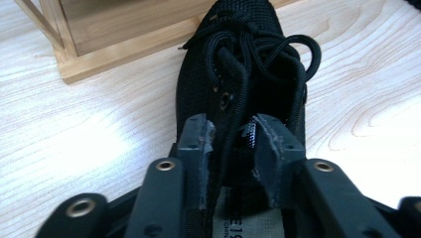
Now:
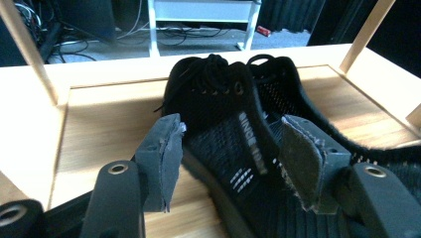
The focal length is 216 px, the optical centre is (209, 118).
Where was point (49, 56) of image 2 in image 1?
out of view
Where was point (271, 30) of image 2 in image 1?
out of view
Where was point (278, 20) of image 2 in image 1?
out of view
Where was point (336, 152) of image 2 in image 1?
on the gripper
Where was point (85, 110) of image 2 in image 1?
out of view
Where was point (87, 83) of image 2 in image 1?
out of view
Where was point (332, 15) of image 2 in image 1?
out of view
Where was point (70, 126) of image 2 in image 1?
out of view
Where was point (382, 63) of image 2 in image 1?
out of view
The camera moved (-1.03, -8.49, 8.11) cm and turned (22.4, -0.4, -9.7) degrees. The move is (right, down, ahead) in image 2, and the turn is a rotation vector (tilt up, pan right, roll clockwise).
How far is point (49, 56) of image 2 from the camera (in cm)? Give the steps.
Match in image 1: out of view, so can't triangulate
Estimated depth ≈ 138.6 cm
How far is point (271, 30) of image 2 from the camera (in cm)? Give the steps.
Match in image 1: out of view, so can't triangulate
Estimated depth ≈ 211.8 cm
